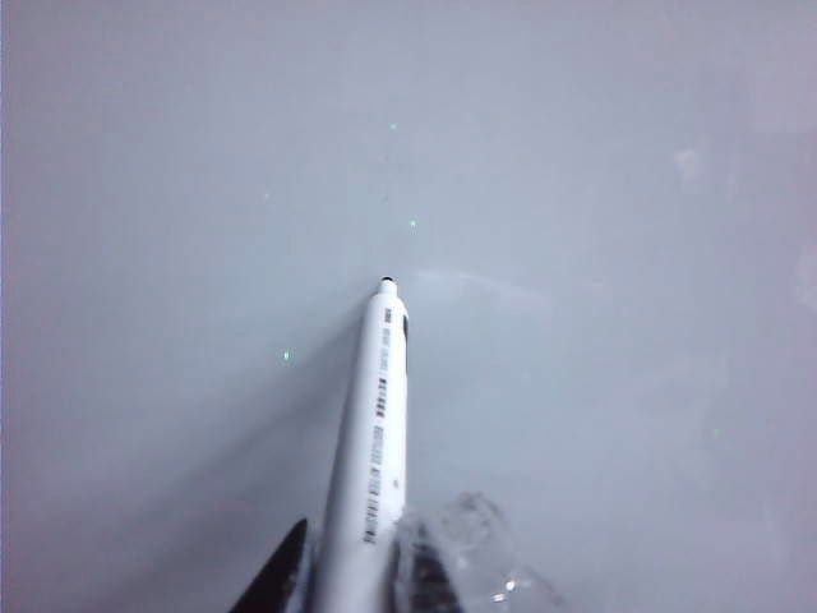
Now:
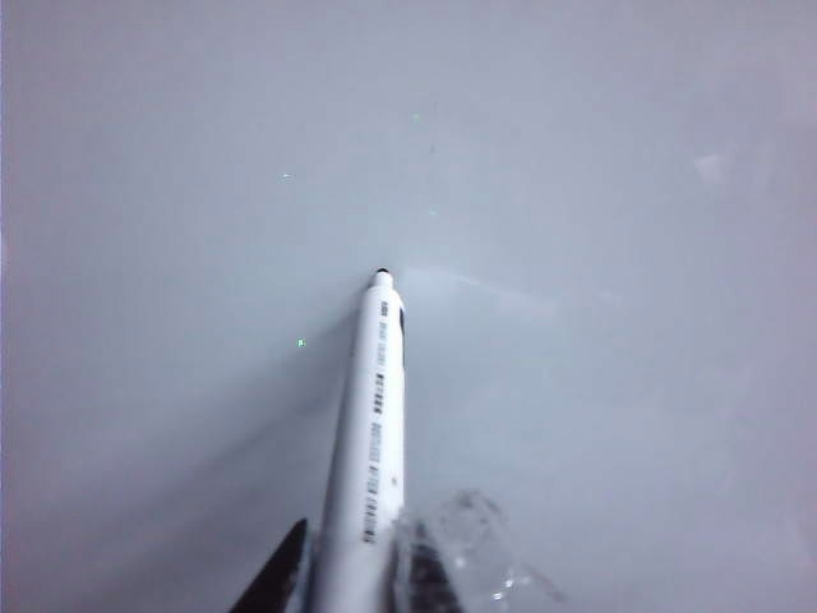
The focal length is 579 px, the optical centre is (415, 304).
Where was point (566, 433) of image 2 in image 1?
[533, 458]
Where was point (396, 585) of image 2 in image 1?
on the gripper
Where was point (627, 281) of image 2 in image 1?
[581, 320]
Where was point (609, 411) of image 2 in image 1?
[571, 438]
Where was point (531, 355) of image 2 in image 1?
[499, 388]
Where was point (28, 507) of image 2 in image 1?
[35, 538]
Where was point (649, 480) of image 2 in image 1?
[609, 500]
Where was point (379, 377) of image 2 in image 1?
moved
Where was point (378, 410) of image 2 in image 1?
moved
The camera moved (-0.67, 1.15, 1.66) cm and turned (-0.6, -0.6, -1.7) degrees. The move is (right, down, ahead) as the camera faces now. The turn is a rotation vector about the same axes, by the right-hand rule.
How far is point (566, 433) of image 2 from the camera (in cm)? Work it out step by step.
In image 1: (533, 458)
Lens distortion: small
Corrected for the turn = (533, 458) rotated by (0.6, 0.6, 1.7) degrees = (534, 455)
Shift in x = 534 - 566 = -32 px
Pixels from centre = 534 - 415 = 119 px
Depth = (focal length · move right - pixels from centre · move ahead) / shift = (579 · (-0.67) - 119 · 1.66) / (-32) = (-387.93 - 197.54) / (-32) = -585.47 / (-32) = 18.3 cm
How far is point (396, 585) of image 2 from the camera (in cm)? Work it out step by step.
In image 1: it moves with the camera, so can't triangulate
Estimated depth ≈ 8.5 cm
